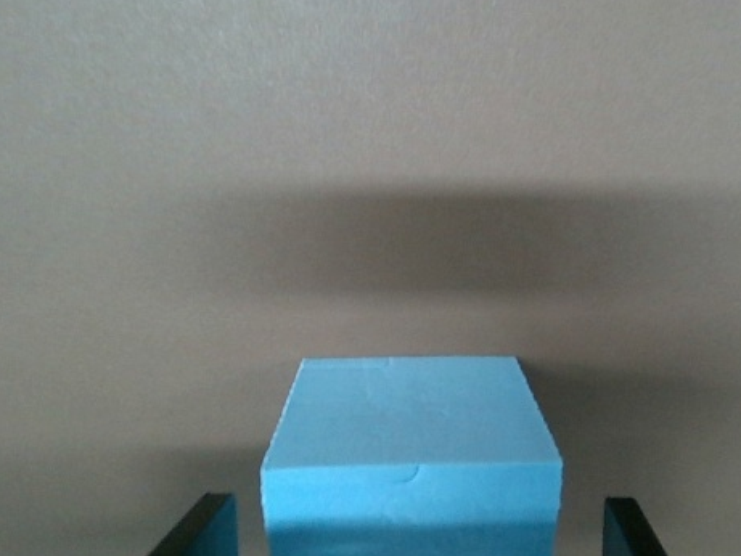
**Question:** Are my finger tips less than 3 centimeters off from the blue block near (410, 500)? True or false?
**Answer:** false

